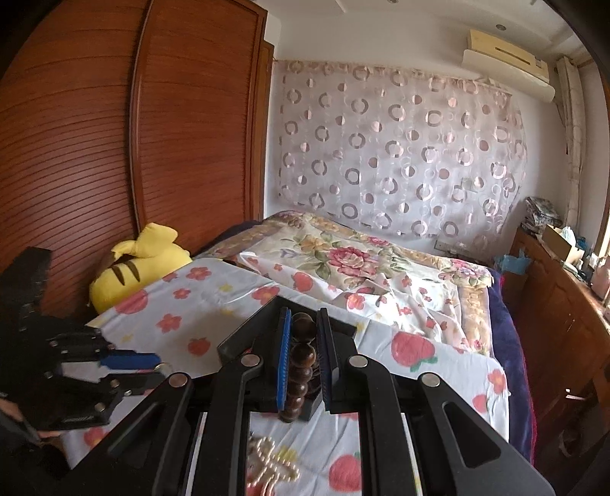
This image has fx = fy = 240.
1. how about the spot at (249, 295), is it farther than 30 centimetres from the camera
Yes
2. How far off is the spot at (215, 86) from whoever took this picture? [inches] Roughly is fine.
33 inches
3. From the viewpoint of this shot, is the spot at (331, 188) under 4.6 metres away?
Yes
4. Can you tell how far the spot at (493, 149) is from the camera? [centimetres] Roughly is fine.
127 centimetres
